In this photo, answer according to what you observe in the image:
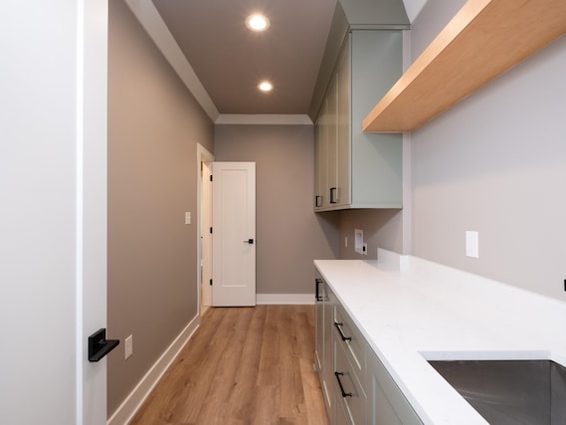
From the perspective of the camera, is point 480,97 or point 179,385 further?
point 179,385

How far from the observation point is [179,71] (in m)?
2.39

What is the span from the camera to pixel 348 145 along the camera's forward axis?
1.80 metres

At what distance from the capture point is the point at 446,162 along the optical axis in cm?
141

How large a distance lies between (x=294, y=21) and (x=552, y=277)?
2037 mm

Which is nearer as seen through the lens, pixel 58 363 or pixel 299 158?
pixel 58 363

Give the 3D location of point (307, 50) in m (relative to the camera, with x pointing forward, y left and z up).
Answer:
(2.24, -0.20, 1.34)

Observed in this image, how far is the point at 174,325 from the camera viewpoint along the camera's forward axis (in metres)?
2.40

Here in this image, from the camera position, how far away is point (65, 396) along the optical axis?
621mm

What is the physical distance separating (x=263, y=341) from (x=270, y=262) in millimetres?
1289

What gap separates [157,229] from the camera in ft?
6.80

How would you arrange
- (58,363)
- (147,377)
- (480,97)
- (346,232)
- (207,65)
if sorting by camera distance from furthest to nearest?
(346,232)
(207,65)
(147,377)
(480,97)
(58,363)

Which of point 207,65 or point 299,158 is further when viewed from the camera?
point 299,158

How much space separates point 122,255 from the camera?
1.60m

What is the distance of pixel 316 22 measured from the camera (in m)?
1.93

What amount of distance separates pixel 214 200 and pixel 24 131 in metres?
3.18

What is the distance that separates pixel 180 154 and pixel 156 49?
859 mm

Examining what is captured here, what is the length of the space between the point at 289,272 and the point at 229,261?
86cm

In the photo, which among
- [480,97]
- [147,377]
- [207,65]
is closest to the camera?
[480,97]

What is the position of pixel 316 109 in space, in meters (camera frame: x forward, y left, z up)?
(3.15, -0.39, 1.19)

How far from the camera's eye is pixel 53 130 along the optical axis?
0.60 metres

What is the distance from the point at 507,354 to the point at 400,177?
117 cm

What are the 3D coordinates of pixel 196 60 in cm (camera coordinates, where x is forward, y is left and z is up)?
(238, 77, 135)
